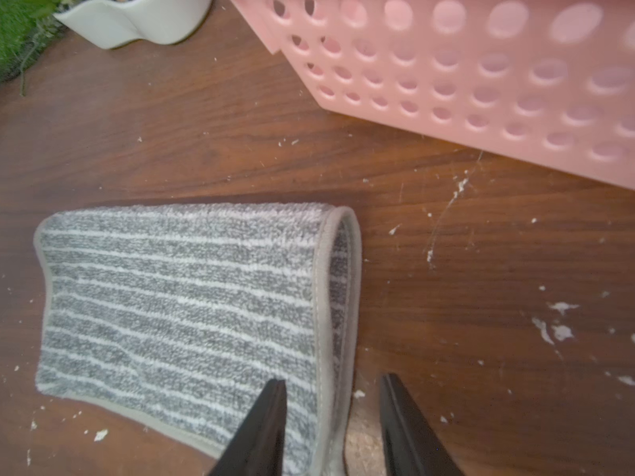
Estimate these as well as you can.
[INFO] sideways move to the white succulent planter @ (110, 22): 0.18 m to the left.
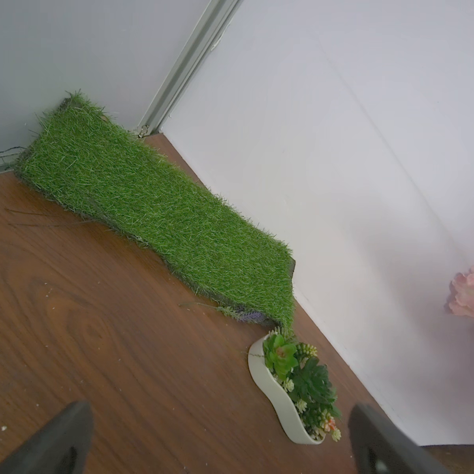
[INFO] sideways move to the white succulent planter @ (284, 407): 0.09 m to the right.
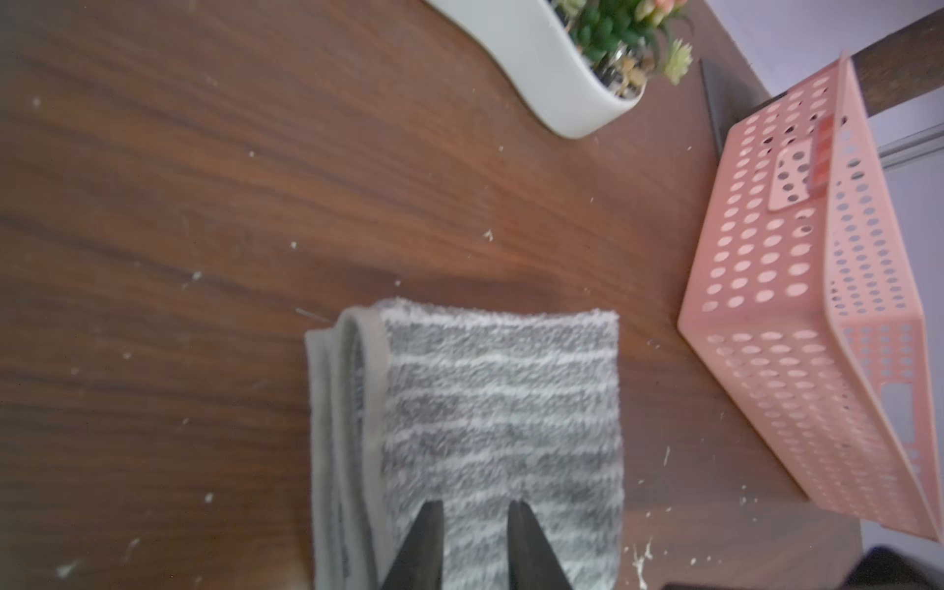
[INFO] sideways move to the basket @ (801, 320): 0.18 m to the right.
